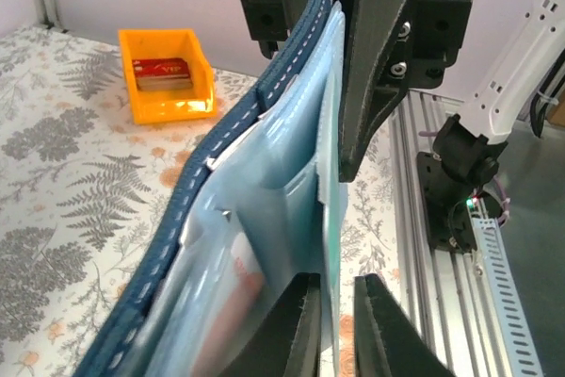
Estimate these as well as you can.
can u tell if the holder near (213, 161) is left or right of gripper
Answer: Left.
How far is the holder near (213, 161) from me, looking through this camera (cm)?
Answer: Approximately 7.3 centimeters.
